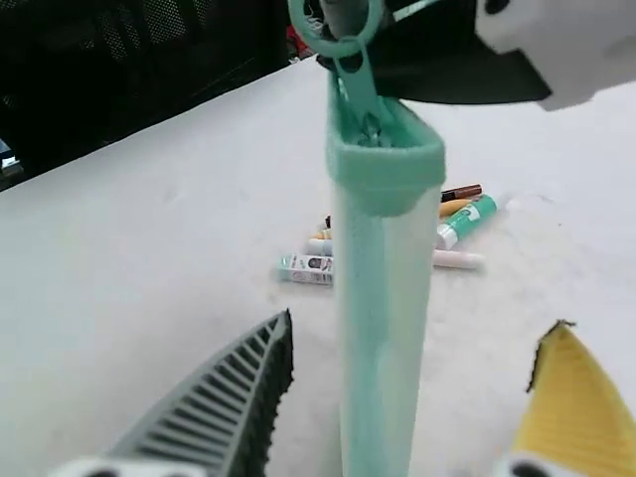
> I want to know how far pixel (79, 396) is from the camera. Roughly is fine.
~32 cm
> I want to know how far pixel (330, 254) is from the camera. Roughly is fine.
~37 cm
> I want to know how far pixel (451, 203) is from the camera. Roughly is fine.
~40 cm
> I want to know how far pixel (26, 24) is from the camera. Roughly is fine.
~53 cm
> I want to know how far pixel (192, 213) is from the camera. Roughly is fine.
~43 cm
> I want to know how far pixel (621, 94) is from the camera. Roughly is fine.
~49 cm
